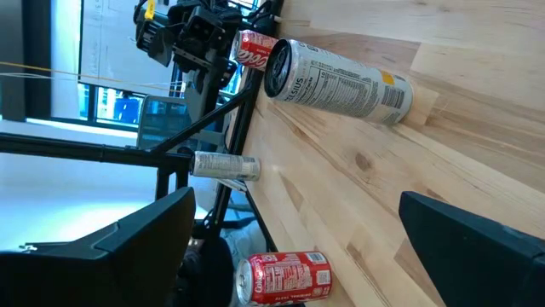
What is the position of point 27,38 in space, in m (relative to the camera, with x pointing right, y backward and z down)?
(-2.247, -2.462, -1.038)

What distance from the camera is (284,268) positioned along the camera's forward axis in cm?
35.6

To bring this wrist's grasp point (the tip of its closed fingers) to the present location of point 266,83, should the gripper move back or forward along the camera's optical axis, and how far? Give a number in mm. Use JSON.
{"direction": "forward", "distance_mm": 171}

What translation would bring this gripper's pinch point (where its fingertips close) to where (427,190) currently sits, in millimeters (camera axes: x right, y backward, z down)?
(141, -166, 18)

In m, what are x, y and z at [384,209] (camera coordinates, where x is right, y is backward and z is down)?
(0.126, -0.320, 0.064)

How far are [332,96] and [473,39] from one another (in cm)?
13.8

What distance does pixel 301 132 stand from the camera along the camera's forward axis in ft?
1.69

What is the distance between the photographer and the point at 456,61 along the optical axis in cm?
26.4

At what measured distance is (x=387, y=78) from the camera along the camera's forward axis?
11.22 inches

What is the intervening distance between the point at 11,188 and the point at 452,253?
147.90 inches

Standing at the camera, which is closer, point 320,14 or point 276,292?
point 276,292

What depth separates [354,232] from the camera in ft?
1.18

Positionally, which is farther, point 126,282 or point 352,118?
point 352,118

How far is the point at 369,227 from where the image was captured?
1.111 feet

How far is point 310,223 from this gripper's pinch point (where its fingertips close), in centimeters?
36.0

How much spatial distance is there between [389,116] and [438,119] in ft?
0.16

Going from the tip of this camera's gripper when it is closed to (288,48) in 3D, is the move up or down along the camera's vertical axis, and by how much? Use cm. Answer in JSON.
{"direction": "up", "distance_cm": 11.4}

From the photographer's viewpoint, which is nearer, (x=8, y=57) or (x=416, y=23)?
(x=416, y=23)

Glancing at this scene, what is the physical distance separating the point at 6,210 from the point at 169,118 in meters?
1.80

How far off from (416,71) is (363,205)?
0.17 metres

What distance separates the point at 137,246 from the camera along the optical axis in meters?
0.07

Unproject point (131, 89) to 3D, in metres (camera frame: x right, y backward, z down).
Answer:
(-1.478, -2.789, -0.661)

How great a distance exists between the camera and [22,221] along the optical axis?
2641 mm

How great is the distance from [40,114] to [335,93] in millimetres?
3603

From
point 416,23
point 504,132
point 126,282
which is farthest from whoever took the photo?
point 416,23

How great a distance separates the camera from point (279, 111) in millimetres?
608

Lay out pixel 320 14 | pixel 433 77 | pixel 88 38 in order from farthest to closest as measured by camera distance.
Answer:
pixel 88 38
pixel 320 14
pixel 433 77
